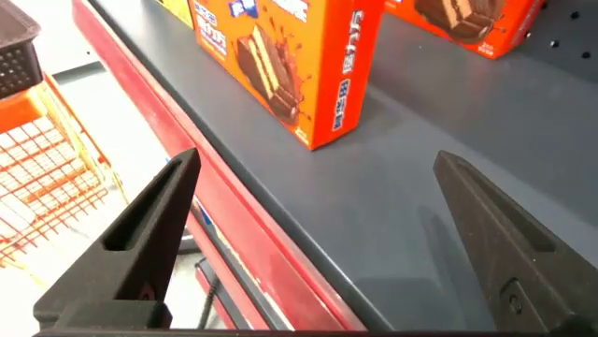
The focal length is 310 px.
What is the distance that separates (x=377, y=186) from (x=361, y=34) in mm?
93

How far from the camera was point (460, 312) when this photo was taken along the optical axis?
5.95 inches

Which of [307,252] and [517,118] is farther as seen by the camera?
[517,118]

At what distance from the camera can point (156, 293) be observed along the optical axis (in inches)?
3.31

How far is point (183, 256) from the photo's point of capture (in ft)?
3.520

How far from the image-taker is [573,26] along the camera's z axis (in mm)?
279

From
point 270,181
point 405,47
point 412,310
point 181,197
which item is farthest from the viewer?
point 405,47

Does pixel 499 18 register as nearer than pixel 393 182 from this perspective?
No

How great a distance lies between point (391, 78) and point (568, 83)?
0.547ft

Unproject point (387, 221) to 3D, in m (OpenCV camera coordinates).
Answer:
(0.053, 0.032, 0.181)

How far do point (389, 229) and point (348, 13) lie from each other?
122mm

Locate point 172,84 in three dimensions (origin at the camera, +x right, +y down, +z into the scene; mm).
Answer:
(-104, -69, 253)

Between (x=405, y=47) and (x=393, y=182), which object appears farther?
(x=405, y=47)

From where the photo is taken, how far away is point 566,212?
19.2 centimetres

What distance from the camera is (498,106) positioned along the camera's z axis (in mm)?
256

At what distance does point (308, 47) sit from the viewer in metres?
0.172

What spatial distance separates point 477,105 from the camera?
0.254 m

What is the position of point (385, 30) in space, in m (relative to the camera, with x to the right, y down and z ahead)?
(0.094, -0.147, 0.326)

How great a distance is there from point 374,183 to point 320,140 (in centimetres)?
4.6

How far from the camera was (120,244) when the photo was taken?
80 mm

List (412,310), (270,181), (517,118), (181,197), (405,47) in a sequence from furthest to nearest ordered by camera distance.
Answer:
(405,47) → (517,118) → (270,181) → (412,310) → (181,197)

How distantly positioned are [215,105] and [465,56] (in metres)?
0.248

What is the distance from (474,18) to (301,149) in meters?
0.228
